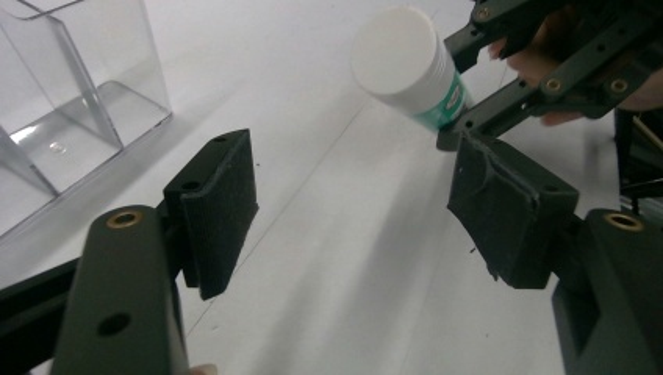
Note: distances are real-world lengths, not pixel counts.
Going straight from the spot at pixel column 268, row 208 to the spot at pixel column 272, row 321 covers 6.3 cm.
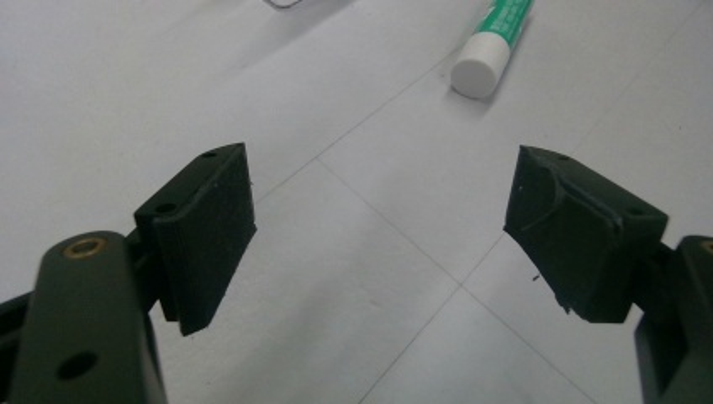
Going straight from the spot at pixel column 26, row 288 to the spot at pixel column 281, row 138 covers 12.6 cm.
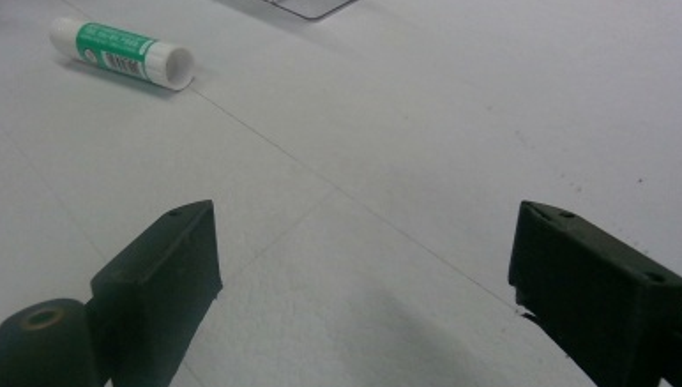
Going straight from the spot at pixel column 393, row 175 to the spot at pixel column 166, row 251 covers 12.8 cm.
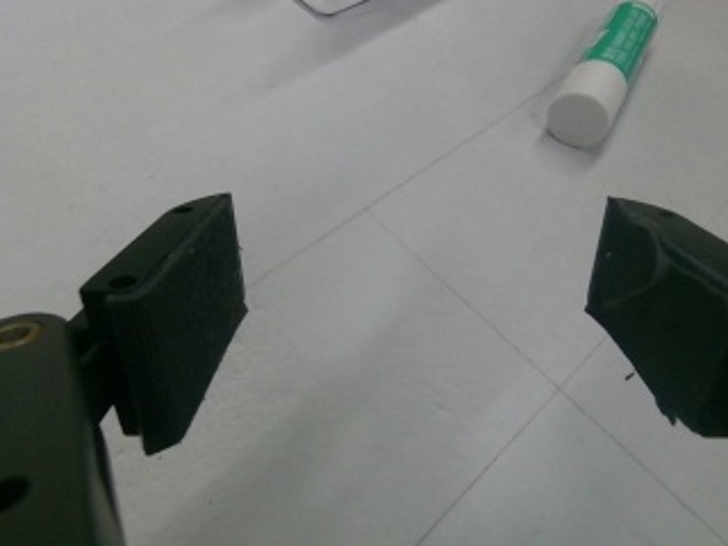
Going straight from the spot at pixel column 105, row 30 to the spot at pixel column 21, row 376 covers 22.8 cm.
